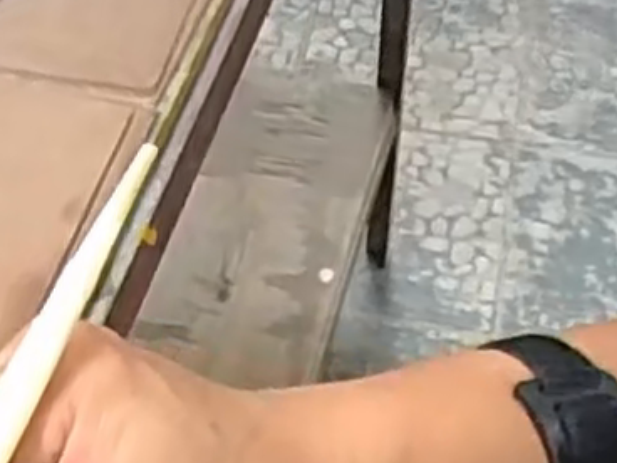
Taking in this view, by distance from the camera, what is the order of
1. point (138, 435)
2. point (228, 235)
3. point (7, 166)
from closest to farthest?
point (138, 435) < point (7, 166) < point (228, 235)

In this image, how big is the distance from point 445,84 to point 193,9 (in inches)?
41.49

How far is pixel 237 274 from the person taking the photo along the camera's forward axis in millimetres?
1001

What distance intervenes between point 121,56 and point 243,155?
0.640 meters

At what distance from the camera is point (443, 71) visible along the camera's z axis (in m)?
1.510

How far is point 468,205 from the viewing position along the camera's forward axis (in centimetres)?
137.6

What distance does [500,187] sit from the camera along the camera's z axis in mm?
1390

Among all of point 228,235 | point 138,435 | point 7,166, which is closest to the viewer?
point 138,435

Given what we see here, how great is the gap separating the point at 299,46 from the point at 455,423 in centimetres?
124.1

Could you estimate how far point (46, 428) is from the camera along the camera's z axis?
25.0 cm

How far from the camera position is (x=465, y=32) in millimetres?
1545

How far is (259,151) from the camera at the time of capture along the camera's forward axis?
1.085 m

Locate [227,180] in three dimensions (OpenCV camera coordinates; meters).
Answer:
(-0.076, -0.047, 1.061)

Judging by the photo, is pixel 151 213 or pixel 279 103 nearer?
pixel 151 213

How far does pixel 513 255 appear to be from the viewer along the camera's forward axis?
4.349 ft

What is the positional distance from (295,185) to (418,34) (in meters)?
0.569

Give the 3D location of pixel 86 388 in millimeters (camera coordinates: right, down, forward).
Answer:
(-49, 34, 249)

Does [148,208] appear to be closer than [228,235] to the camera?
Yes

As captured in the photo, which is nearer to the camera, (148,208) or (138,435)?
(138,435)

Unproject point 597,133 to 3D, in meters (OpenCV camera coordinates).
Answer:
(0.347, -0.119, 1.431)

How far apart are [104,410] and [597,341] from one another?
0.184m

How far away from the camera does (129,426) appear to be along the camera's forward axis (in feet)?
0.825

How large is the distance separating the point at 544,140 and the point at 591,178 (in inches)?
3.13
